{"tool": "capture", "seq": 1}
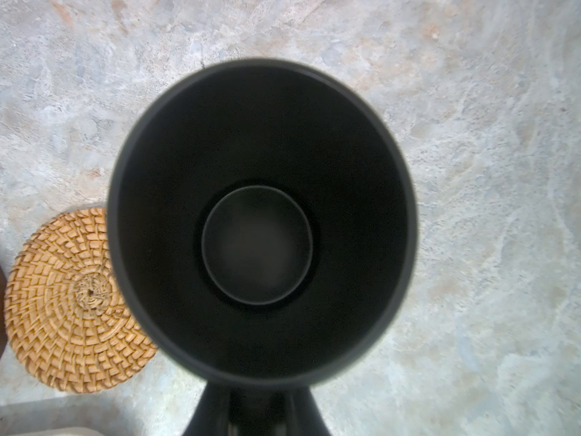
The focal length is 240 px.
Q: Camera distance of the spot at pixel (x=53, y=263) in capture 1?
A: 13.6 centimeters
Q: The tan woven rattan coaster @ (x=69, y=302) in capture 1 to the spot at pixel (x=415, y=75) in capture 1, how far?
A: 28.1 centimeters
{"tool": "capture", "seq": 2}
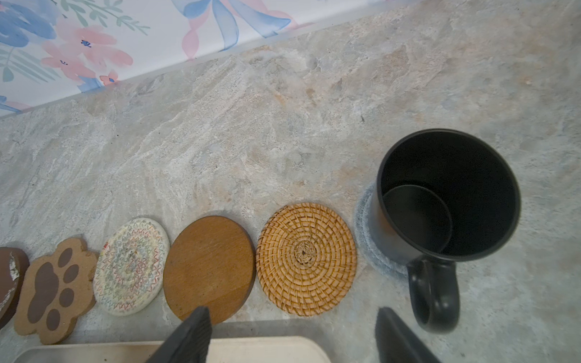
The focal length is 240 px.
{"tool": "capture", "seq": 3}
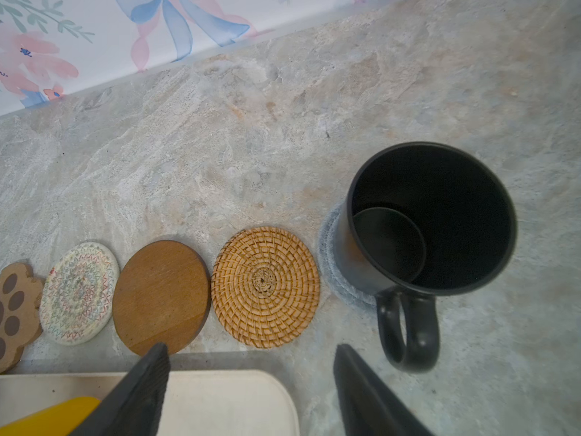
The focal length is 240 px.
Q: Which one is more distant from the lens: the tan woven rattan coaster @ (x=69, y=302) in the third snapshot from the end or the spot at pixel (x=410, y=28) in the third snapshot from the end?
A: The spot at pixel (x=410, y=28) in the third snapshot from the end
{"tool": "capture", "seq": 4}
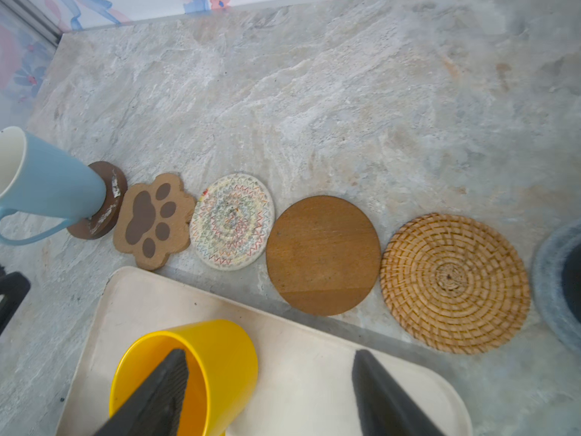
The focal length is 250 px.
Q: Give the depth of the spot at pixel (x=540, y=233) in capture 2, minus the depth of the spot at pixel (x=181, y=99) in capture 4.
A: -14.3 centimeters
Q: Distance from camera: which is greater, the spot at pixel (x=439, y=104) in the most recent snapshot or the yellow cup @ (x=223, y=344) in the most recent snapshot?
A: The spot at pixel (x=439, y=104) in the most recent snapshot
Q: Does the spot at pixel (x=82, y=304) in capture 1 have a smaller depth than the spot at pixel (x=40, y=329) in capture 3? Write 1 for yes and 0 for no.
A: 1
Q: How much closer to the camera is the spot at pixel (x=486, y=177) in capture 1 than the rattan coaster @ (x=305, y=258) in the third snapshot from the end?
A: 5.7 centimeters
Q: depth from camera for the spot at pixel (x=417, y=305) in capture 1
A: 17.6 centimeters
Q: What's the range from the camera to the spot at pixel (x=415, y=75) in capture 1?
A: 19.7 centimeters
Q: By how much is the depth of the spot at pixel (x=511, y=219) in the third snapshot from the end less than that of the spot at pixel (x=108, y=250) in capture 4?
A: 18.7 centimeters
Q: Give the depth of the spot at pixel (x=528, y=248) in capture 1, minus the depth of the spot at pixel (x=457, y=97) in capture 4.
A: -7.4 centimeters
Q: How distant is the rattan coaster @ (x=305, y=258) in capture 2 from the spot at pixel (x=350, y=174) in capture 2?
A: 10.0 centimeters
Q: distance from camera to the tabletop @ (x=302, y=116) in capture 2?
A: 31.7 centimeters
